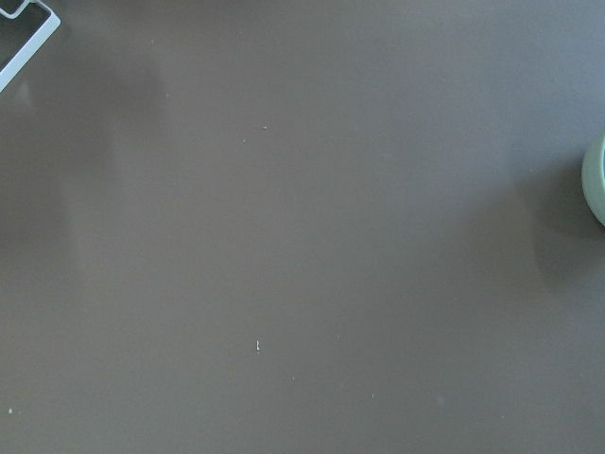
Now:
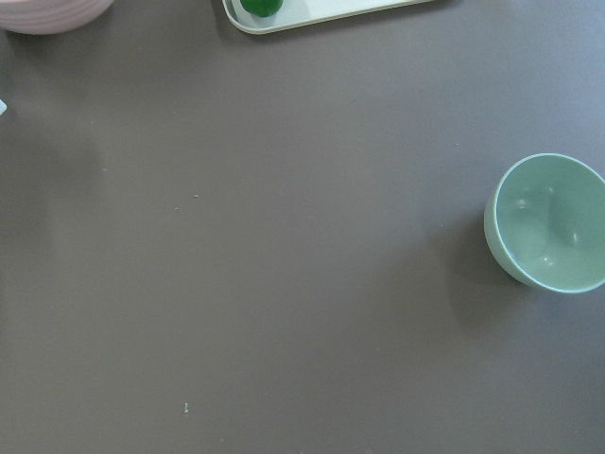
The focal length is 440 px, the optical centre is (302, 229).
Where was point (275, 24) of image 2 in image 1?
out of view
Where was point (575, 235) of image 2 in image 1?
out of view
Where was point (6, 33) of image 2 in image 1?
out of view
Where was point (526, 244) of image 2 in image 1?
out of view
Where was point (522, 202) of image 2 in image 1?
out of view
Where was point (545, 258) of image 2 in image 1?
out of view
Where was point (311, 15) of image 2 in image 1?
out of view
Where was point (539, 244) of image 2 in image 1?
out of view
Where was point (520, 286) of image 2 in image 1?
out of view
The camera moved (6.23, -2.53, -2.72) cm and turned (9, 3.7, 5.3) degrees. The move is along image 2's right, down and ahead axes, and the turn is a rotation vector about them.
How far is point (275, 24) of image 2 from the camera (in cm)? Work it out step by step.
In image 1: out of view, so can't triangulate
Depth: about 47.1 cm
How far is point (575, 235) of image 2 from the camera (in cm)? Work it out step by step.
In image 1: out of view, so can't triangulate
Depth: about 46.3 cm
